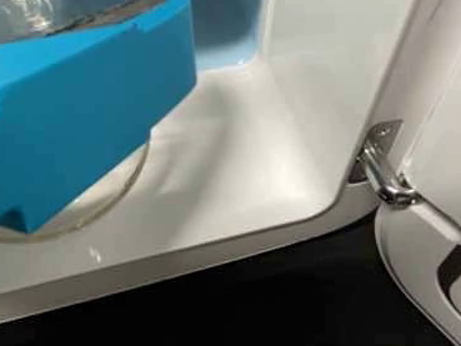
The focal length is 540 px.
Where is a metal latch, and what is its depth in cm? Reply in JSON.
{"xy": [372, 166], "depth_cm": 17.3}
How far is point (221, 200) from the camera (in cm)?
19.5
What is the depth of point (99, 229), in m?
0.18
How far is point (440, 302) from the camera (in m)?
0.18
